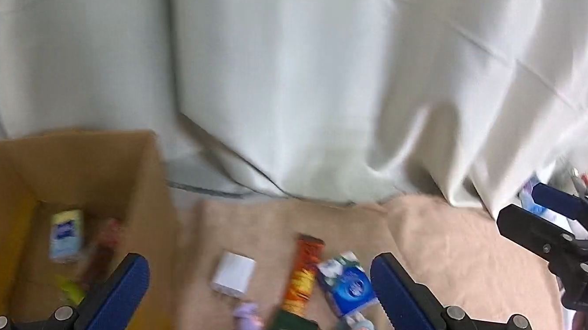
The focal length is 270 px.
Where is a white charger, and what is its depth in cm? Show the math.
Pixel: (233, 275)
Edge pixels: (215, 268), (249, 281)
Apparent span = √((249 - 215)² + (281 - 268)²) = 36 px
Actual span ≈ 3.8 cm
Depth = focal length · actual span / apparent span = 270 · 3.8 / 36 = 28.5 cm
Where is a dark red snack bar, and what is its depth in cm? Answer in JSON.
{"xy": [103, 256], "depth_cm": 27.6}
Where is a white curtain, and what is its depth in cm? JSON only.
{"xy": [276, 45], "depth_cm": 21.2}
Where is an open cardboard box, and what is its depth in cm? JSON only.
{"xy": [149, 221], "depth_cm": 19.8}
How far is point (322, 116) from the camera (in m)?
0.30
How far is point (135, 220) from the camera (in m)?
0.17
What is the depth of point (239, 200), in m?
0.37
